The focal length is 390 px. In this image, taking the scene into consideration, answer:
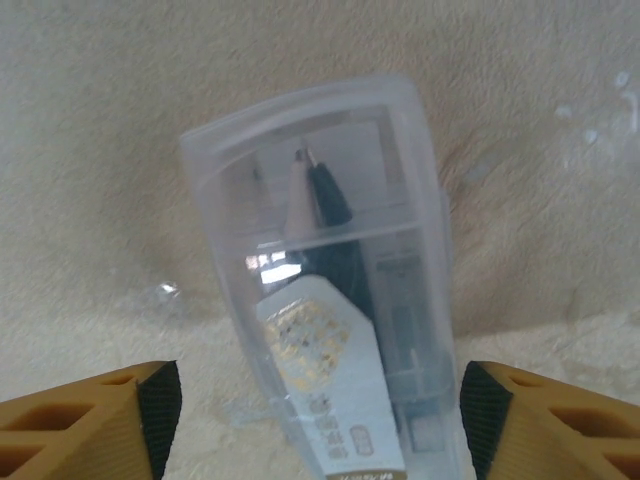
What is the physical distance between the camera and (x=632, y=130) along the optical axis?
72 mm

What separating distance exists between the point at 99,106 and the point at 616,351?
0.442ft

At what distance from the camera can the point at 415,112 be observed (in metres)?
0.072

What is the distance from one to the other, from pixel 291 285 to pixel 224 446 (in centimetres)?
9.1

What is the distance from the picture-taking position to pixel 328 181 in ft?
0.248

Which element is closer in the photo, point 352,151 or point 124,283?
point 352,151

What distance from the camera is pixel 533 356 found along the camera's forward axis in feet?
0.343

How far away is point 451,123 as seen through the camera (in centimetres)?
7.3

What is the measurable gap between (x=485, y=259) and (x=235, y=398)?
3.26 inches

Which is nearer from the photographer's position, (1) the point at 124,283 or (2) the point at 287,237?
(2) the point at 287,237

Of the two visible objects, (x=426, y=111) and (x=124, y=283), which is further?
(x=124, y=283)

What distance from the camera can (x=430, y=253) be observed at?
3.21 inches

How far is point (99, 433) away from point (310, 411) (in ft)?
0.144

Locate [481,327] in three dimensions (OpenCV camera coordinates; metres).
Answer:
(0.042, 0.023, 0.100)

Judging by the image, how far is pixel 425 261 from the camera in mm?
80

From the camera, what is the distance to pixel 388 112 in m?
0.072

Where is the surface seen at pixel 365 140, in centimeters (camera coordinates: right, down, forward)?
(0.9, -1.9, 7.5)

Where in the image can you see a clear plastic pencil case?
(330, 300)
